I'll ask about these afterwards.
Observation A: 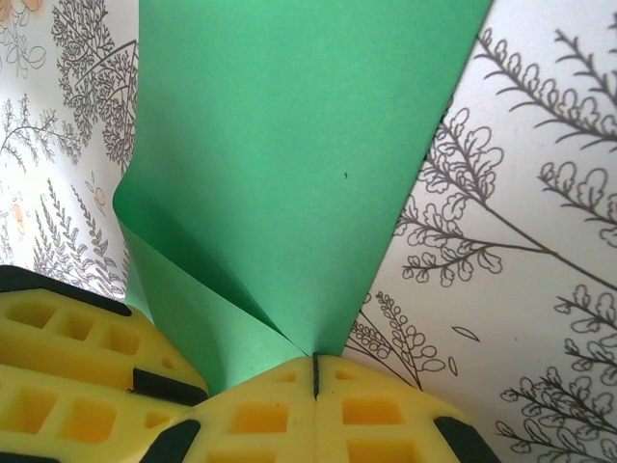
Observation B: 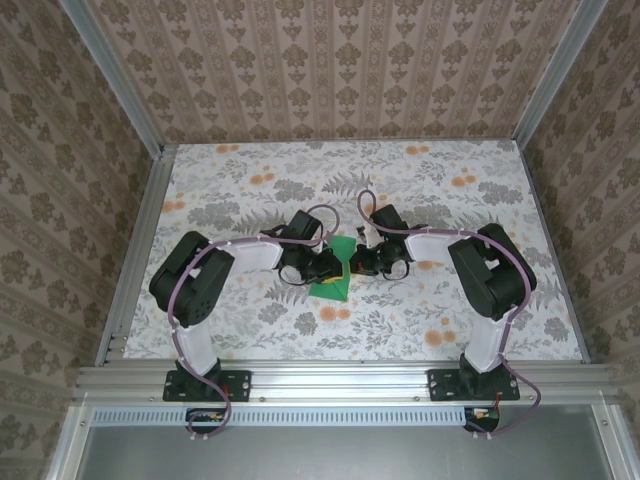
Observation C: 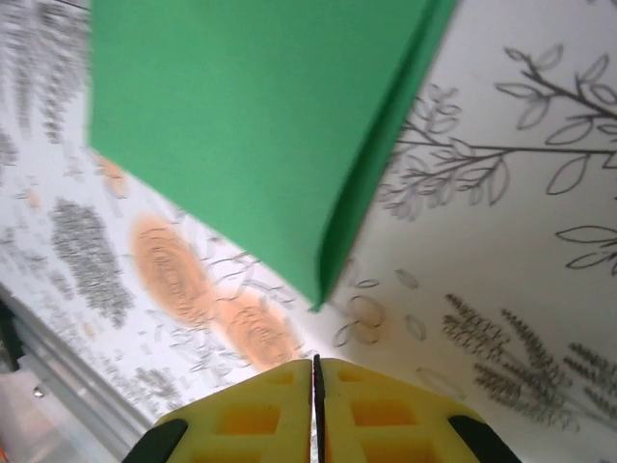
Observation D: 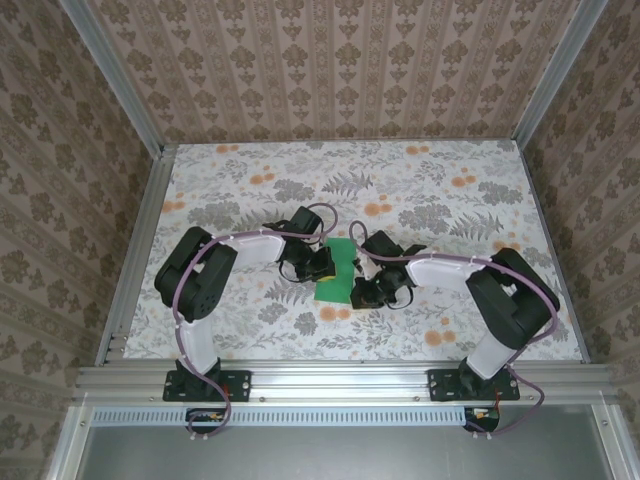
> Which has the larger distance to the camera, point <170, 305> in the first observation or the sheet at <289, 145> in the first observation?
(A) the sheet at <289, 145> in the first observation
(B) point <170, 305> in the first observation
B
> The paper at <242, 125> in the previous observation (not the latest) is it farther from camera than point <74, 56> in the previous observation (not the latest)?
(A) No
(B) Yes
A
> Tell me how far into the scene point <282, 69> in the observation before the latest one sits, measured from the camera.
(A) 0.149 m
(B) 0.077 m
B
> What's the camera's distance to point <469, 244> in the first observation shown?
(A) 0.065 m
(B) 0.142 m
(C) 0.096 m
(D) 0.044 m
A
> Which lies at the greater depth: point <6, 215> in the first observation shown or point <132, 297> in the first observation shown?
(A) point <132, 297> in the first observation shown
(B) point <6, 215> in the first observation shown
B
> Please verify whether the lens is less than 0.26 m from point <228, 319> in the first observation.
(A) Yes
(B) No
A
